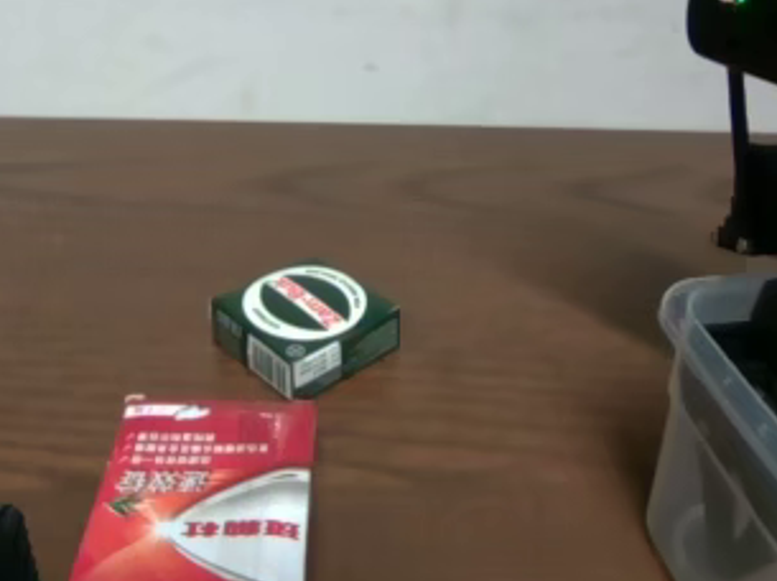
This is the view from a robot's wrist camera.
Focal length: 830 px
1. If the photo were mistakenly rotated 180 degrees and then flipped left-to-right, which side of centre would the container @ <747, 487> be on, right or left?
right
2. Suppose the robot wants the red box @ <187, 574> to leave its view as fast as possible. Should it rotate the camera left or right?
right
